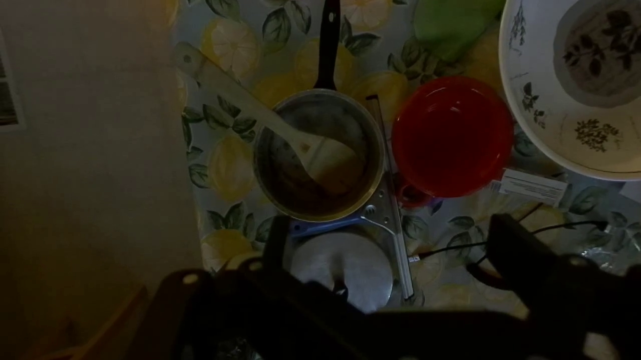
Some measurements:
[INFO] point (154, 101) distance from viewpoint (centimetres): 121.4
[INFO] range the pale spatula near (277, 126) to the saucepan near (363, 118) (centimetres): 10.6
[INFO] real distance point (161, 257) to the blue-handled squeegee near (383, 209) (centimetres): 107.2
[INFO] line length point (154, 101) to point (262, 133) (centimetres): 93.0
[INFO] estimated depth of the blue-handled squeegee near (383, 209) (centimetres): 49.9
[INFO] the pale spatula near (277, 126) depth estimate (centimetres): 43.6
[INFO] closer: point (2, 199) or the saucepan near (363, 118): saucepan near (363, 118)
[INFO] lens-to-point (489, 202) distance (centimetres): 51.6
